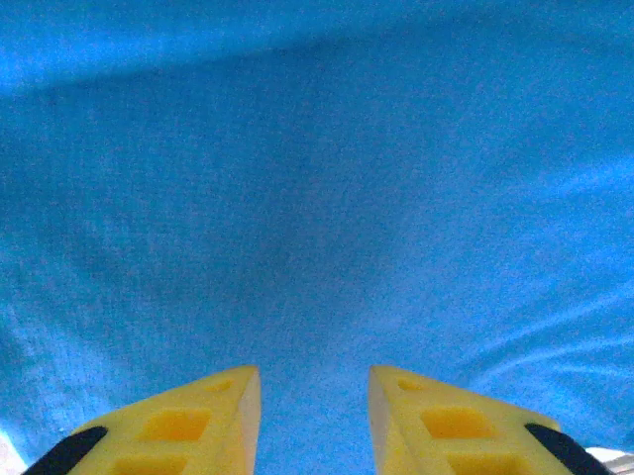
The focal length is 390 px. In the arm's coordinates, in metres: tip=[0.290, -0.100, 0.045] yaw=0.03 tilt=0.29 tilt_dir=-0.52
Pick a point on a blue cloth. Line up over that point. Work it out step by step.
Blue cloth: at (313, 192)
Spot straight below the gripper: (291, 309)
Gap right in the image ≈ 0.006 m
Gap up in the image ≈ 0.039 m
Image right, in the arm's axes = (cos(yaw), sin(yaw)) = (cos(0.03), sin(0.03)) = (1.000, 0.030)
Image up, in the arm's axes = (-sin(yaw), cos(yaw)) = (-0.030, 1.000)
Move = gap right × image right + gap up × image up = 0.006 × (1.000, 0.030) + 0.039 × (-0.030, 1.000) = (0.005, 0.039) m
Target = tip + move = (0.290, -0.100) + (0.005, 0.039) = (0.295, -0.061) m
Length of the move = √(0.005² + 0.039²) = 0.039 m
Lined up already (within 0.02 m)? 0.039 ≥ 0.02, so no
